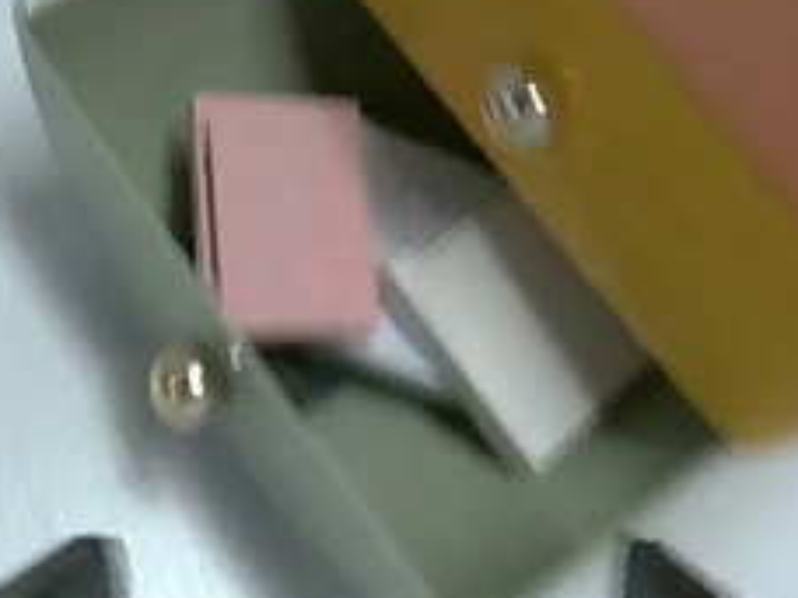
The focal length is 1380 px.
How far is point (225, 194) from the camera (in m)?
0.399
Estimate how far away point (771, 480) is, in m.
0.496
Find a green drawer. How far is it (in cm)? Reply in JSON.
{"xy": [449, 536], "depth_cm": 41.0}
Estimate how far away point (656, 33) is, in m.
0.319
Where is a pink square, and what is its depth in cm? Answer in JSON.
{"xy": [278, 180], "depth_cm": 40.6}
